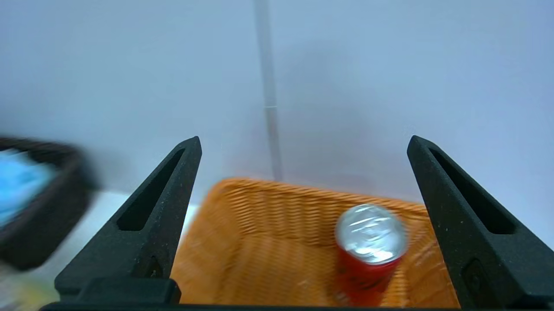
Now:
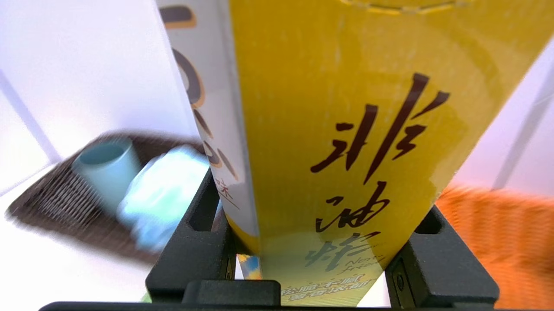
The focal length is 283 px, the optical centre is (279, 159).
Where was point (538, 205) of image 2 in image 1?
[311, 190]
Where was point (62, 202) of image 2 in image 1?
out of view
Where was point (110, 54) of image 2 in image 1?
out of view
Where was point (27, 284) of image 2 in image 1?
out of view
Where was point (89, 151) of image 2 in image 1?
out of view
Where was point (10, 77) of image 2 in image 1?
out of view
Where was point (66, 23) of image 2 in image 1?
out of view
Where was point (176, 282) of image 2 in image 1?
on the gripper
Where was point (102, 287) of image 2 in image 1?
out of view
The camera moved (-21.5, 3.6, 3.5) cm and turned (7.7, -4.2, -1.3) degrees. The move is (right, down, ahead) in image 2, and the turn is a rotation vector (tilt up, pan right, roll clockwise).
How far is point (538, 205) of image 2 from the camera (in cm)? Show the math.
Match in image 1: (311, 190)
Lens distortion: small
Corrected for the turn = (311, 190) rotated by (-7.7, 4.2, 1.3) degrees = (332, 231)
Disparity in x = 332 - 538 = -206 px
Pixels from centre = 332 - 279 = 53 px
Depth = (focal length * move right - pixels from centre * move ahead) / disparity = (283 * (-21.5) - 53 * 3.5) / (-206) = (-6084.5 - 185.5) / (-206) = -6270 / (-206) = 30.4 cm
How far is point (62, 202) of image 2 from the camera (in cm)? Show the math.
Match in image 1: out of view, so can't triangulate
Depth by eye ~ 42.7 cm
